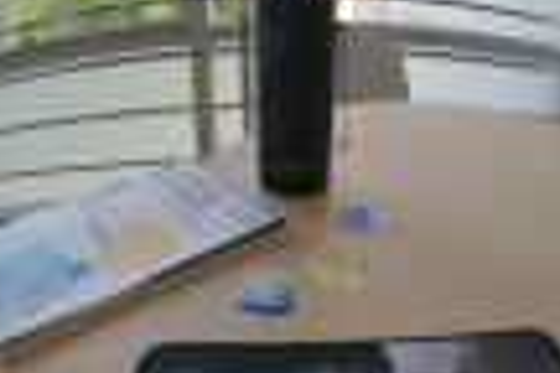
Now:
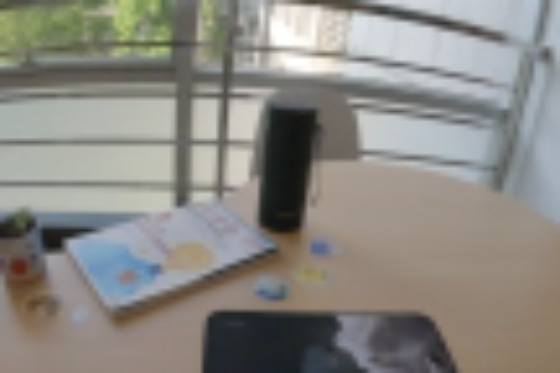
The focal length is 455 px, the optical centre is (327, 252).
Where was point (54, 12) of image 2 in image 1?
out of view
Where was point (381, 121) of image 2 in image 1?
[430, 68]
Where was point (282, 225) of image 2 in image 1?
[294, 185]
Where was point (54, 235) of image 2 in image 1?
hidden
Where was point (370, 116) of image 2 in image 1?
[418, 62]
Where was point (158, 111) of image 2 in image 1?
[172, 76]
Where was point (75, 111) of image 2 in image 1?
[79, 87]
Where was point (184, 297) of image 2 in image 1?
[117, 317]
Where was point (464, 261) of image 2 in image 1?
out of view
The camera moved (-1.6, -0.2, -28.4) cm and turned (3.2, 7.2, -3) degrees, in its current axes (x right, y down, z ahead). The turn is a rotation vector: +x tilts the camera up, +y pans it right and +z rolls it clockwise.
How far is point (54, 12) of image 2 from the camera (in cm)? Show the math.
In image 1: out of view, so can't triangulate
Depth by eye ≈ 140.0 cm
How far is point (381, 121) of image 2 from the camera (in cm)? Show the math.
In image 1: (430, 68)
Lens distortion: too large to triangulate
Depth by eye ≈ 203.0 cm
